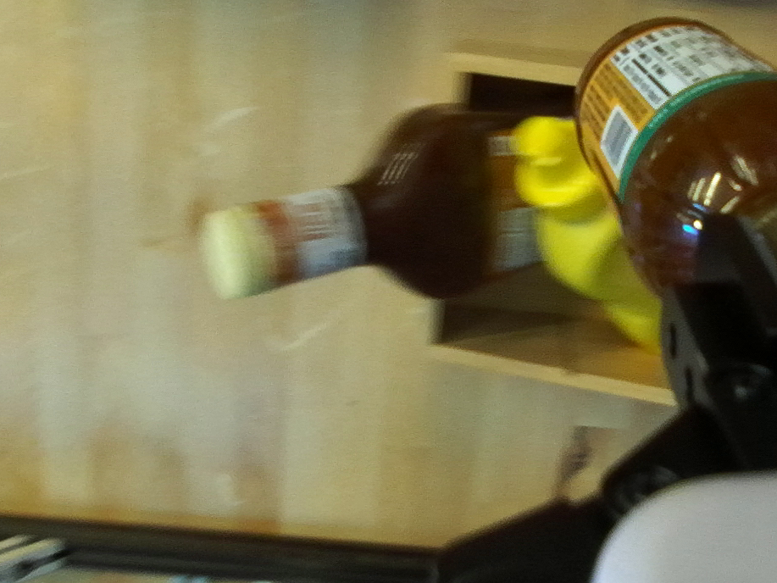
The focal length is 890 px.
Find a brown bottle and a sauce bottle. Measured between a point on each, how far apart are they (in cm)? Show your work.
Brown bottle: pixel (431, 219), depth ≈ 36.6 cm
Sauce bottle: pixel (714, 136), depth ≈ 17.7 cm
Gap in the image plane ≈ 6.8 cm
Depth gap = 36.6 - 17.7 = 18.9 cm
Distance = √(gap in the image plane² + depth gap²) = √(6.8² + 18.9²) = 20.1 cm
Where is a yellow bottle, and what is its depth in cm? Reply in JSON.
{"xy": [579, 228], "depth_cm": 37.2}
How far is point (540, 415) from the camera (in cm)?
51.6
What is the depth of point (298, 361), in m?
0.505
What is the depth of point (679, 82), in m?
0.195
